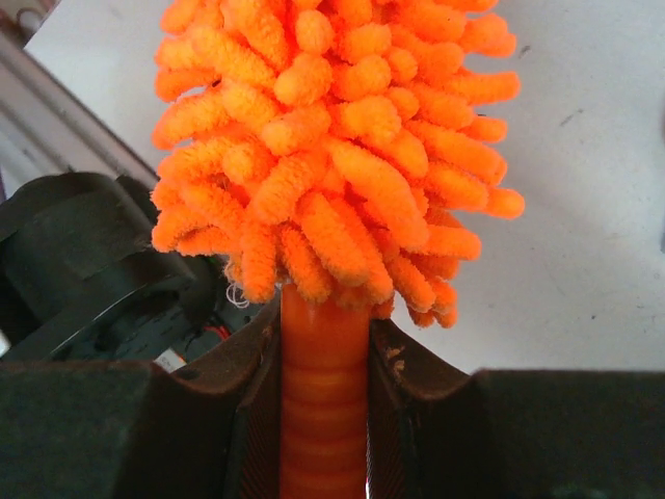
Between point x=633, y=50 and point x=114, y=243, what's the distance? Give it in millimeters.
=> 331 millimetres
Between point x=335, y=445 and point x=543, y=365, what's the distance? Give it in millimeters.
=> 214 millimetres
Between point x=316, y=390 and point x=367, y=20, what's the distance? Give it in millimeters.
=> 84 millimetres
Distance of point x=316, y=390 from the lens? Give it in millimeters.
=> 99 millimetres
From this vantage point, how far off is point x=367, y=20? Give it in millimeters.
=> 86 millimetres
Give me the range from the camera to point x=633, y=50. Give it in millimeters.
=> 268 millimetres
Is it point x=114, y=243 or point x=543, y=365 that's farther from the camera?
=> Point x=543, y=365
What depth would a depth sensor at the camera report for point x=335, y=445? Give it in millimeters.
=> 99 millimetres
